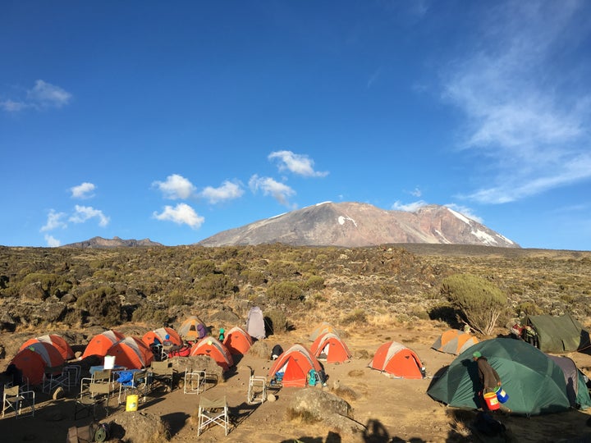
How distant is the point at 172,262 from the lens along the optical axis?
1784 inches

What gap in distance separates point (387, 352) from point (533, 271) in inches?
1701

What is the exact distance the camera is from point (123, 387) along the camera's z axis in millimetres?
13055

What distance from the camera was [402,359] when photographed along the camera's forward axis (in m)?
15.5

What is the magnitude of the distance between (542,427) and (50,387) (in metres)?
15.5

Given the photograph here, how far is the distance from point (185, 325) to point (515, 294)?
28.7 meters

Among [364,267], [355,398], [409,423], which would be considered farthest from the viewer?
[364,267]

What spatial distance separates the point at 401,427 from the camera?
10.1m

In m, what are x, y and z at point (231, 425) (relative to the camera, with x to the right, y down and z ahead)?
(-1.82, 5.76, 10.32)

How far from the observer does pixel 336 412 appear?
10.6 metres

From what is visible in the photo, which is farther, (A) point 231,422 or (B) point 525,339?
(B) point 525,339

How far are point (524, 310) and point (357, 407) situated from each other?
2234cm

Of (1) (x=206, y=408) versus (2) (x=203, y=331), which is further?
(2) (x=203, y=331)

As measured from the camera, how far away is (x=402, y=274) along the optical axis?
41156mm

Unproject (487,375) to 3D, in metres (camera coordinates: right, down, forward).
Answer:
(4.92, 3.93, 9.34)

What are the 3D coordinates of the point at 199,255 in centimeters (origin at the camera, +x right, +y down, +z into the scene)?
(-1296, 458, 4912)

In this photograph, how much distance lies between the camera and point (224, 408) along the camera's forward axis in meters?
9.98

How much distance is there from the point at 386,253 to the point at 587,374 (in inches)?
1314

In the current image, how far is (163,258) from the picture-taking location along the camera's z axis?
47.8 m

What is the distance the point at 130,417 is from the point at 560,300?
34502mm

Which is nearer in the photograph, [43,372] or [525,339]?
[43,372]

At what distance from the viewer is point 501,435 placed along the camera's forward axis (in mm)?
8445

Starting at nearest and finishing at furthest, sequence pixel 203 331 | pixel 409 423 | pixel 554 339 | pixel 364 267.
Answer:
pixel 409 423 < pixel 554 339 < pixel 203 331 < pixel 364 267
